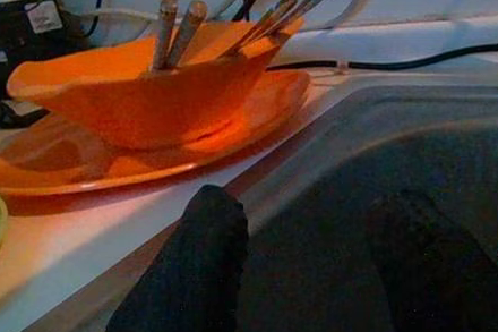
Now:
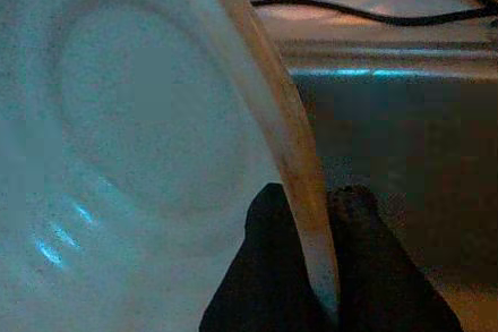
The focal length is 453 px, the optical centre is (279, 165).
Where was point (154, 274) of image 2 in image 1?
hidden
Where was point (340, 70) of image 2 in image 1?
out of view
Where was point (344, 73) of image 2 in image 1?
out of view
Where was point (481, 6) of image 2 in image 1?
out of view
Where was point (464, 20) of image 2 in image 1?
out of view
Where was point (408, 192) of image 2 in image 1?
out of view
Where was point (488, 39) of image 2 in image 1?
out of view
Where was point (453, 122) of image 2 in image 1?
out of view
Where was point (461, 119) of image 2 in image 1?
out of view
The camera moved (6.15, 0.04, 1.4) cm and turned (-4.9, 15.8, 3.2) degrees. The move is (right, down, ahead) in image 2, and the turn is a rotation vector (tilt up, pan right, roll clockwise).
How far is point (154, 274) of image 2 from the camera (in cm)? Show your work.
In image 1: hidden, so can't triangulate
Depth by eye ≈ 15.7 cm
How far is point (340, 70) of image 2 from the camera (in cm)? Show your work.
In image 1: out of view, so can't triangulate
Depth by eye ≈ 26.5 cm
